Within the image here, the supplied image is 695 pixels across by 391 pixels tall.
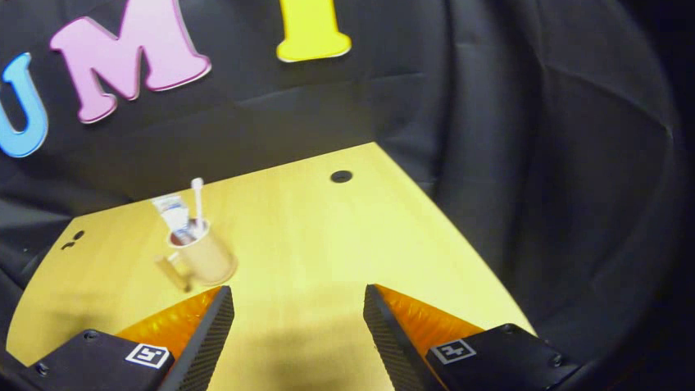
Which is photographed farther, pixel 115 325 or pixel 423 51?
pixel 423 51

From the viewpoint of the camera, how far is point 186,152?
575mm

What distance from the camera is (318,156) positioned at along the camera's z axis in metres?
0.73

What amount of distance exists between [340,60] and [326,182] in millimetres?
333

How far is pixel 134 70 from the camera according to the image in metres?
0.37

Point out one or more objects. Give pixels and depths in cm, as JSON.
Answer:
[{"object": "worktop", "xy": [292, 243], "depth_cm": 46.0}, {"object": "cup", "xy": [203, 256], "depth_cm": 36.2}]

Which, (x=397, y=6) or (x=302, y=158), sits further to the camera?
(x=302, y=158)

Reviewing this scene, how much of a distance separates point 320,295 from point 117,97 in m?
0.63

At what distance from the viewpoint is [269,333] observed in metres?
0.30

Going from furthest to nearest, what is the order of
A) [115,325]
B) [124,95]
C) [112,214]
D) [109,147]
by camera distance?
[112,214] → [109,147] → [124,95] → [115,325]

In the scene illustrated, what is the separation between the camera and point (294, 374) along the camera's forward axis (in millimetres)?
249

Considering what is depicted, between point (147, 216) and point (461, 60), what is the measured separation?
94.2 centimetres

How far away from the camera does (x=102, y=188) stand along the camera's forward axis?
1.761 ft

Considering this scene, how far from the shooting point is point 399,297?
132mm

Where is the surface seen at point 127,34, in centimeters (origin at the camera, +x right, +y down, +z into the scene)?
(-43.8, -38.2, 30.0)

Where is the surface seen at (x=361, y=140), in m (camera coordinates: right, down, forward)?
(0.044, -0.175, 0.737)

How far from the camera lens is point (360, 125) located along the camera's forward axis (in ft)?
2.28

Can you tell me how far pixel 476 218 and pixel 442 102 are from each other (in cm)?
38.1
